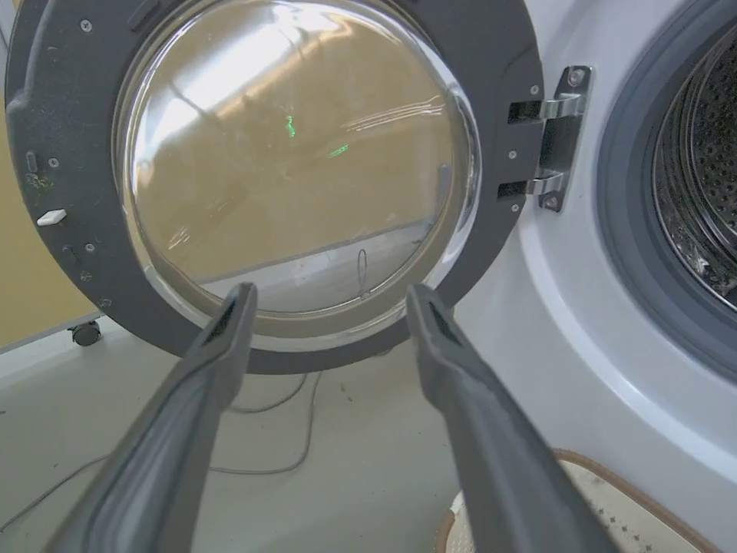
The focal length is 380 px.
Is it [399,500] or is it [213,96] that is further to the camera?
[399,500]

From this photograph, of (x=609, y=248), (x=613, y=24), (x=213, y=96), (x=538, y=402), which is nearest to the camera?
(x=213, y=96)

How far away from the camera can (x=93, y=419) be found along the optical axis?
677 mm

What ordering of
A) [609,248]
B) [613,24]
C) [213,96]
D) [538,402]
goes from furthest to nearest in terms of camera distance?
[538,402], [609,248], [613,24], [213,96]

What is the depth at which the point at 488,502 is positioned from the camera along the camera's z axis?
0.065 metres

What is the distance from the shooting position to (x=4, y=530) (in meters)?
0.502

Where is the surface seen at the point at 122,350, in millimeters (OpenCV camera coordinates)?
(-597, 181, 850)

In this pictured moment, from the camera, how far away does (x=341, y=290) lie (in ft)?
1.204

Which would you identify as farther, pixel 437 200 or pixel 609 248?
pixel 609 248

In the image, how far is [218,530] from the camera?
524 mm

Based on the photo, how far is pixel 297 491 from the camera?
0.579 m

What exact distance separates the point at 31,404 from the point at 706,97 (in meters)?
1.337

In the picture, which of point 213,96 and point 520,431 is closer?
point 520,431

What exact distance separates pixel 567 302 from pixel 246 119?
0.396m

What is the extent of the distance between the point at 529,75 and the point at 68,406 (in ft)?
3.119

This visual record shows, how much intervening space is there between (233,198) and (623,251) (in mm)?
371

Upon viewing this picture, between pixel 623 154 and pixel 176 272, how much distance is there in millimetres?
416

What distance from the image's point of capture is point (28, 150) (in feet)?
0.831

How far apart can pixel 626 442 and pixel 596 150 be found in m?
0.310

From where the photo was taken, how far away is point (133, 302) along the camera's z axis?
340mm

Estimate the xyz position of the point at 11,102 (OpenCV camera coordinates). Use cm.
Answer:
(-26.0, -12.8, 23.8)

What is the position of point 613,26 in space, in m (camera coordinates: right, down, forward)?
(0.208, -0.213, 0.333)

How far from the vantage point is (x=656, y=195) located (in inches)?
15.76
